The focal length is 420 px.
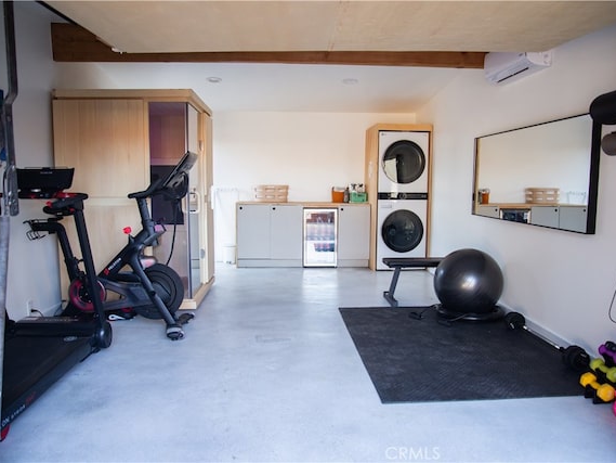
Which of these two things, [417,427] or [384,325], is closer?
[417,427]

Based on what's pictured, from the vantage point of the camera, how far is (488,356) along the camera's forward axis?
304cm

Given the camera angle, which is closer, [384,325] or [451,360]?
[451,360]

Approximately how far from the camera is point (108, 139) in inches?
152

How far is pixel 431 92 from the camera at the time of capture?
5677 millimetres

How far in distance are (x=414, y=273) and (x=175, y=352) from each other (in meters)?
3.88

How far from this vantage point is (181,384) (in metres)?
2.63

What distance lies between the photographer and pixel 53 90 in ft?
12.7

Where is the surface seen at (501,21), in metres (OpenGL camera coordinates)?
(1.12, 1.21, -2.40)

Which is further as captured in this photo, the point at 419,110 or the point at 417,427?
the point at 419,110

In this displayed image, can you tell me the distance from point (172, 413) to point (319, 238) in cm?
439

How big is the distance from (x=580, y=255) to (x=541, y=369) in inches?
33.6

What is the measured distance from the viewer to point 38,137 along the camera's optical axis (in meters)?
3.69

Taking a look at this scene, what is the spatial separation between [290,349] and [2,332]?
6.27ft

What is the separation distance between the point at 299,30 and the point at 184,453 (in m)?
2.43

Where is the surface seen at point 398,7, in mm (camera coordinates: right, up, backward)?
(479, 1179, -2193)

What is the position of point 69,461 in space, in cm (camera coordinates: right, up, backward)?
(-108, -105, -190)

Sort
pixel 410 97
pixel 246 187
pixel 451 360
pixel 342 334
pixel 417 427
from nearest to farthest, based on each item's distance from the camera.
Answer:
pixel 417 427, pixel 451 360, pixel 342 334, pixel 410 97, pixel 246 187

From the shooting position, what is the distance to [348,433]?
2.13m

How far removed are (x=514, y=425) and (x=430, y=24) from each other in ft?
7.47

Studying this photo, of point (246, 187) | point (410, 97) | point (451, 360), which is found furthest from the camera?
point (246, 187)

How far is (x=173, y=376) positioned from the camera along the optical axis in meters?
2.73

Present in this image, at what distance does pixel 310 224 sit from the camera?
6.43m
